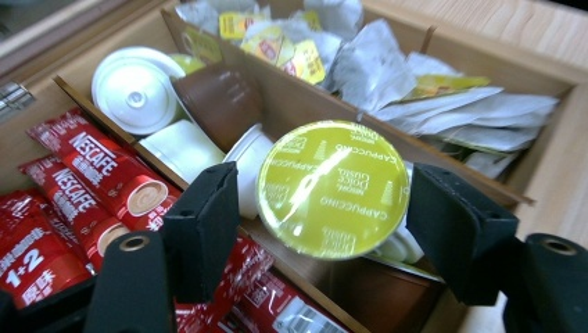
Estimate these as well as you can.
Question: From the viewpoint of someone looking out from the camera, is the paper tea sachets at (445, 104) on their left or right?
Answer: right

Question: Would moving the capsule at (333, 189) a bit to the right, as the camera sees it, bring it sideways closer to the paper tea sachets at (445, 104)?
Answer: yes

